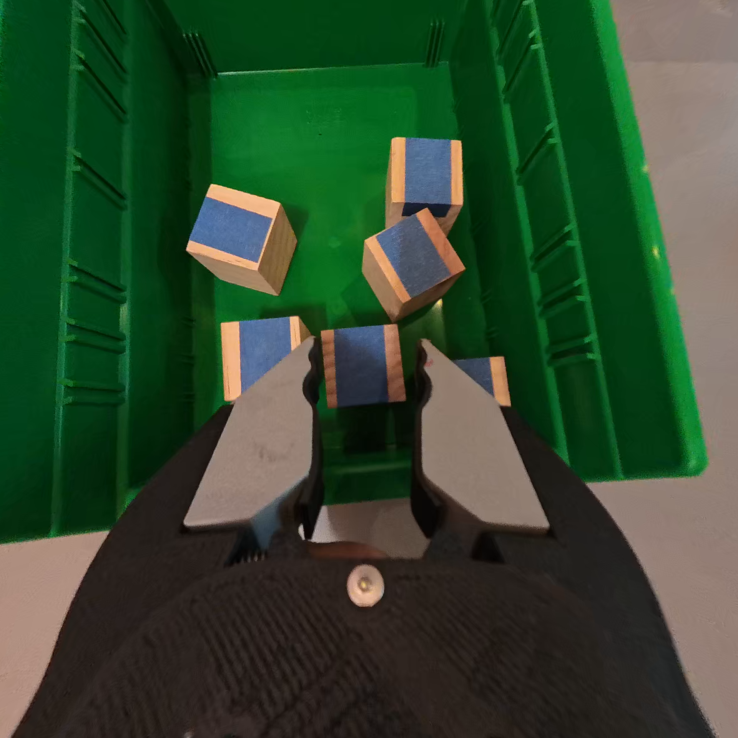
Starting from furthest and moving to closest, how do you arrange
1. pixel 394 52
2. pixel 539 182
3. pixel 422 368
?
pixel 394 52, pixel 539 182, pixel 422 368

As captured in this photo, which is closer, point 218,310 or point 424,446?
point 424,446

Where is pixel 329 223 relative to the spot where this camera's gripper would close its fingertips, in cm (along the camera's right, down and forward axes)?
(-2.5, -8.1, 5.0)

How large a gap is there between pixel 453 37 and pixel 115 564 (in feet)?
1.029

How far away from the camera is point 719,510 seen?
0.187 metres

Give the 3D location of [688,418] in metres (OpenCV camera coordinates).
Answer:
(0.094, 0.014, 0.091)

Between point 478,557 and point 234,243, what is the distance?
0.167 metres

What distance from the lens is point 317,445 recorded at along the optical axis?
0.264 ft

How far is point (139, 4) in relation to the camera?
169mm

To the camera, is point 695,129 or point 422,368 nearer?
point 422,368

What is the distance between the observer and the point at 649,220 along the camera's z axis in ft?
0.326

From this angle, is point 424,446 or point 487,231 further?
point 487,231

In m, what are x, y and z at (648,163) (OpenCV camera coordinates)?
(0.196, -0.144, 0.217)

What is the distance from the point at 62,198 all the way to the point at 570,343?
0.210 m

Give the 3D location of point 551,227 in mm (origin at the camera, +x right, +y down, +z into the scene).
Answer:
(81, -63, 137)

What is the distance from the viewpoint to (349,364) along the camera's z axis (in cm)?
15.0

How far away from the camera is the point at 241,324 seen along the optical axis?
153 mm

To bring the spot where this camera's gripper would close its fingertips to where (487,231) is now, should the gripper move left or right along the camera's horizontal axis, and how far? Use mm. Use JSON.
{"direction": "right", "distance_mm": 72}

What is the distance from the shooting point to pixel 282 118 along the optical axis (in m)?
0.212

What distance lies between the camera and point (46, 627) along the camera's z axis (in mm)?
171

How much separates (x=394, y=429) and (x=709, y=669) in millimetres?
222

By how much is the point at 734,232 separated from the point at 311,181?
28.9 centimetres

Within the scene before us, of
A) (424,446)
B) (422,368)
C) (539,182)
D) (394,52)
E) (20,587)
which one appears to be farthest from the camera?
(394,52)

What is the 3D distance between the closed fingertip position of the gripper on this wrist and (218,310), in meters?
0.105

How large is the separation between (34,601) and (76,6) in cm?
29.4

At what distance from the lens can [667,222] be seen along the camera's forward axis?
0.211 meters

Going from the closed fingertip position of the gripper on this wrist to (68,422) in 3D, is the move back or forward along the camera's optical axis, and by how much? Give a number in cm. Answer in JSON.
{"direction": "back", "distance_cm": 4.0}
